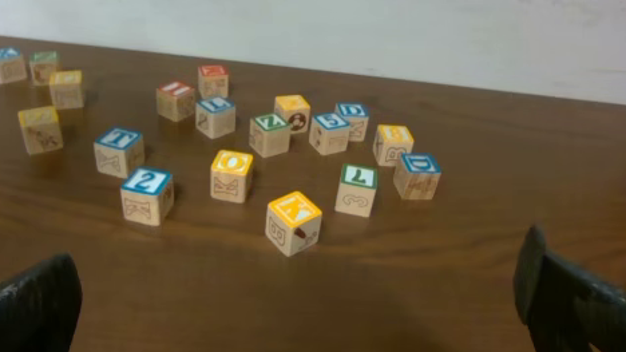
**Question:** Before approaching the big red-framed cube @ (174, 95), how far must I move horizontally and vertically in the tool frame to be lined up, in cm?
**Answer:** 12.6 left and 7.8 down

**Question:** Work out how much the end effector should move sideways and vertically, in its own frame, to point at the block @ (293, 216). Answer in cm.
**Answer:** 0.2 left and 11.0 down

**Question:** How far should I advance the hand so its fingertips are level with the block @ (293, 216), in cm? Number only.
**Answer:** 18.6

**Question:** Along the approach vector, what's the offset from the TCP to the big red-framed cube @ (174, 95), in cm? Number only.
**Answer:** 35.1

